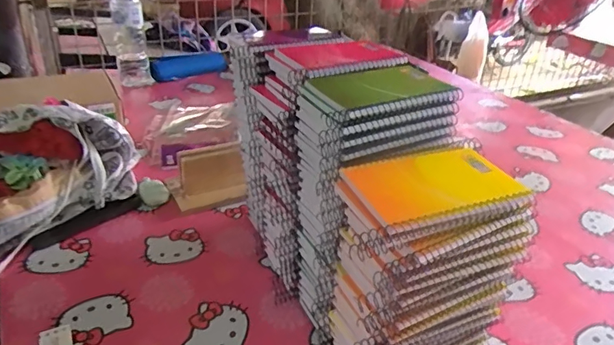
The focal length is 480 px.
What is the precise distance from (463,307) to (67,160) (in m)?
0.622

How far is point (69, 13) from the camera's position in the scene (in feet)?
5.909

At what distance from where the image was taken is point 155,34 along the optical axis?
1.630m

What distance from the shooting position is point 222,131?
3.340ft

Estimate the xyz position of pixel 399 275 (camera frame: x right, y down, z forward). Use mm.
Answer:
(68, 75, 351)

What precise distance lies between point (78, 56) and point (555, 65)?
2.054 metres

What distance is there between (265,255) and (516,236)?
0.360m

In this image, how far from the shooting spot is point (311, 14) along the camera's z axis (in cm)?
163.0

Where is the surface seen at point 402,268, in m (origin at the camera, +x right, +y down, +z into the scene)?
(0.069, 0.069, 0.349)

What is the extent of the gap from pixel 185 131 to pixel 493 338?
2.308 ft

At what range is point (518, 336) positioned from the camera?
571 millimetres

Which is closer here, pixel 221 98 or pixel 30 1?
pixel 221 98

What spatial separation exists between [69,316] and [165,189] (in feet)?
0.858

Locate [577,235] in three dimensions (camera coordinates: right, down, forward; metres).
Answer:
(0.432, 0.100, 0.768)

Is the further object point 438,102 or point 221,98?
point 221,98

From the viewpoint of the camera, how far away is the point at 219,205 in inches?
30.48

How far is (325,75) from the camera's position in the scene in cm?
50.6

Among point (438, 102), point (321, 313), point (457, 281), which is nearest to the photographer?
point (457, 281)

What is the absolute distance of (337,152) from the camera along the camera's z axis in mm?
414

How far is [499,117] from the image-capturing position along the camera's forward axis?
46.10 inches

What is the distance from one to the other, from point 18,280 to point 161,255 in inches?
6.98

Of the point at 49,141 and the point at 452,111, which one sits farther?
the point at 49,141

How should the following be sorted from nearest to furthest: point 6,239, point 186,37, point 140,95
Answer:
point 6,239 → point 140,95 → point 186,37
